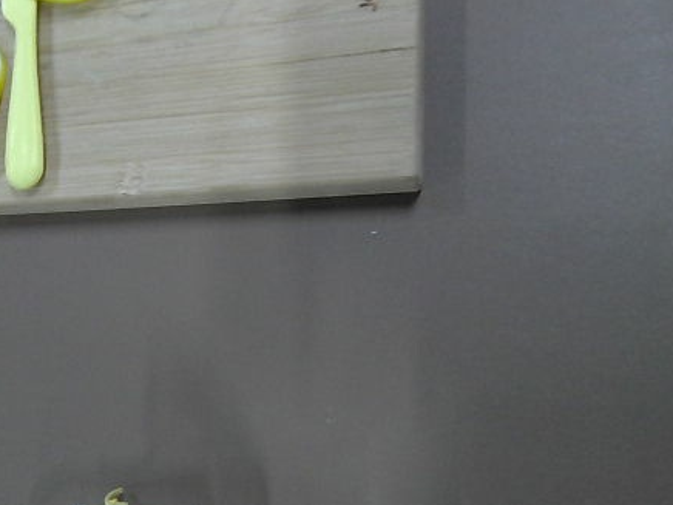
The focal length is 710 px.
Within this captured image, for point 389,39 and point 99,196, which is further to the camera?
point 99,196

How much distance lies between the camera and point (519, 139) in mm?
327

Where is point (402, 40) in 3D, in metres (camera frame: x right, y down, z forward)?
(0.030, -0.097, 0.335)

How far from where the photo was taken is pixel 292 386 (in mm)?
326

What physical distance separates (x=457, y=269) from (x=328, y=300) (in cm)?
6.1

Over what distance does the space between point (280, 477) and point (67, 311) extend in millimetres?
145

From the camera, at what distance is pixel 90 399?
0.352m

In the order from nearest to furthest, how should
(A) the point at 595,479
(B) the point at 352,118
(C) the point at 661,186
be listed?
(A) the point at 595,479 < (C) the point at 661,186 < (B) the point at 352,118

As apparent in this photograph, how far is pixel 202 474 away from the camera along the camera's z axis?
12.87 inches

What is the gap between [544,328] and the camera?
0.998 feet

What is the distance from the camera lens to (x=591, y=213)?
310mm

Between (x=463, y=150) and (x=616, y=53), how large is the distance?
7.8 cm

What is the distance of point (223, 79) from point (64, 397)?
0.588 ft

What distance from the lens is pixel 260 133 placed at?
344 mm

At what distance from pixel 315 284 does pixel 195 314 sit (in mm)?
63

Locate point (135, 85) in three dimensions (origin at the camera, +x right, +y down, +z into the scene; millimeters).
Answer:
(-104, -86, 370)

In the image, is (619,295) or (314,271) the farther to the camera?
(314,271)

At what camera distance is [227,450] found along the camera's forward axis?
1.072 feet

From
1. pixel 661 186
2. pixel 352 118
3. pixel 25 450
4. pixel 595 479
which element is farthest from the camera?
pixel 25 450

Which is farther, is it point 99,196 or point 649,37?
point 99,196

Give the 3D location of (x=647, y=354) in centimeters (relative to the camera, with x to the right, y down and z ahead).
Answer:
(12.6, 4.1, 29.1)

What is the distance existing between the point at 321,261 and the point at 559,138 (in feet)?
0.393

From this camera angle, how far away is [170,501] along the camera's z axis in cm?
32.8
